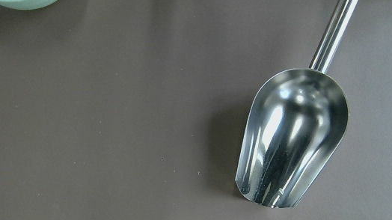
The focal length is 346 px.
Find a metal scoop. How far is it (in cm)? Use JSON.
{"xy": [293, 134], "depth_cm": 36.7}
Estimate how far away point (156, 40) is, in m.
0.399
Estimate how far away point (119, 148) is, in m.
0.390
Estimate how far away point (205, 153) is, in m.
0.386
